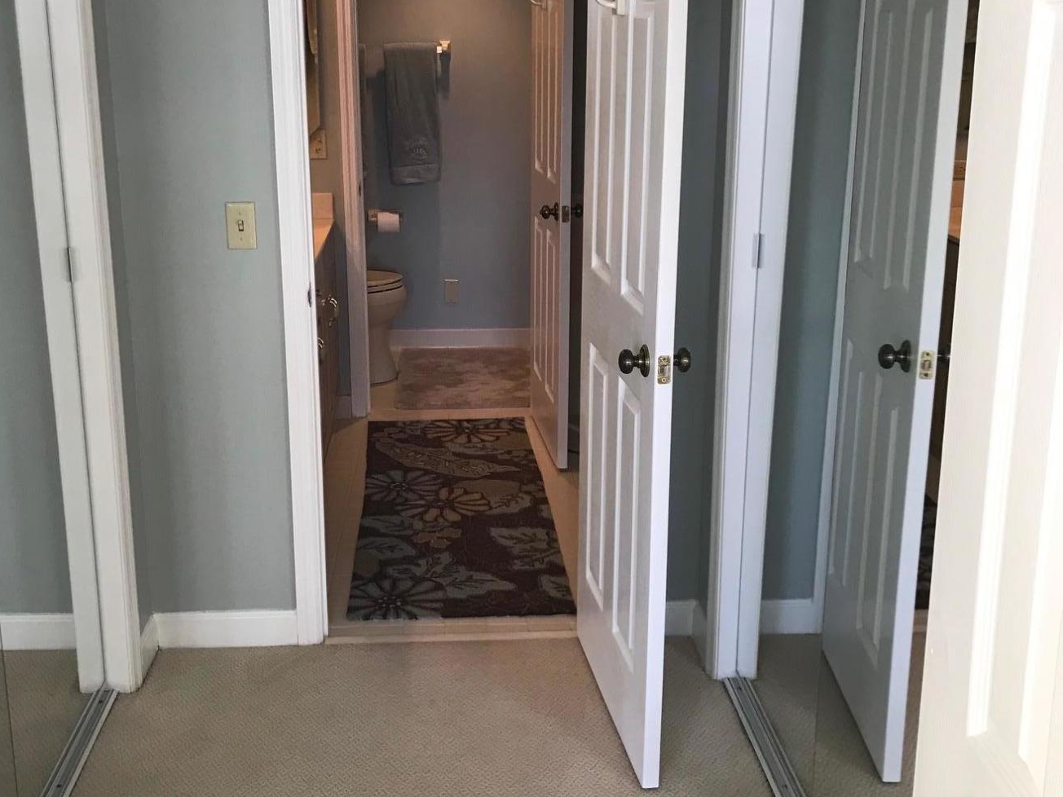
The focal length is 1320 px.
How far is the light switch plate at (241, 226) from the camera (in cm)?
316.2
